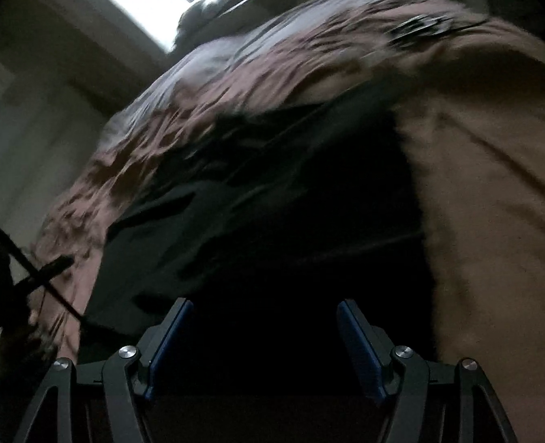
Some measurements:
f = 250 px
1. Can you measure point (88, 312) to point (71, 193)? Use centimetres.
It comes to 67.5cm.
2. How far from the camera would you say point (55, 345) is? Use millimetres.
459mm.
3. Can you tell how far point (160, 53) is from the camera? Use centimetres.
Estimated at 118.1cm.
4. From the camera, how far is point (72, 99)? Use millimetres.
It's roughly 1166mm from the lens.
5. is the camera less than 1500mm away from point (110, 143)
Yes
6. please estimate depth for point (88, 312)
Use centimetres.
41.8cm, roughly.
